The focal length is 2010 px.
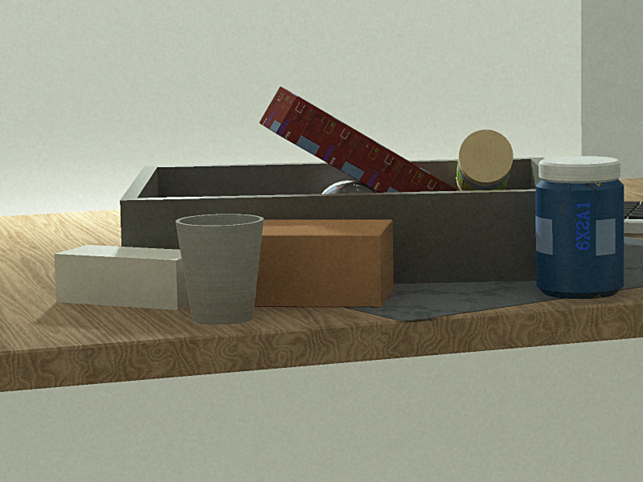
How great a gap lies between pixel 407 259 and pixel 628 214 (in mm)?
363

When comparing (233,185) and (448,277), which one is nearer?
(448,277)

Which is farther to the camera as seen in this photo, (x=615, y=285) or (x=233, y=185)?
(x=233, y=185)

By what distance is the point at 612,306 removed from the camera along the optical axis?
1.57 meters

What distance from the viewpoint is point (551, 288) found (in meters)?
1.59

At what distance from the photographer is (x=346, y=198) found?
1.66 metres

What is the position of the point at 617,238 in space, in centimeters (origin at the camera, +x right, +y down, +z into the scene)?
(23.3, -0.2, 158.4)

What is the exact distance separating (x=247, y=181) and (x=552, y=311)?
1.473ft

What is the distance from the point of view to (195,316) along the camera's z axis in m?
1.52

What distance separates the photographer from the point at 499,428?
4486 mm

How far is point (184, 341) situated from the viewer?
4.812ft

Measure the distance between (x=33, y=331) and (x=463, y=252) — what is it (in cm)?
37.7

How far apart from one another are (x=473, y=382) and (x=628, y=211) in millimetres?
3024

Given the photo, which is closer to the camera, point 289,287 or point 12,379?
point 12,379

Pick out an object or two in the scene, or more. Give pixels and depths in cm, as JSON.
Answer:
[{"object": "bottle", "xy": [484, 161], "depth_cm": 176.8}]

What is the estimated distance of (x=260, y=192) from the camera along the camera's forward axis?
1910 mm

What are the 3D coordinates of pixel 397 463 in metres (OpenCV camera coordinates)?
(0.159, 0.464, 4.207)

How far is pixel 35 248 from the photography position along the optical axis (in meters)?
1.92
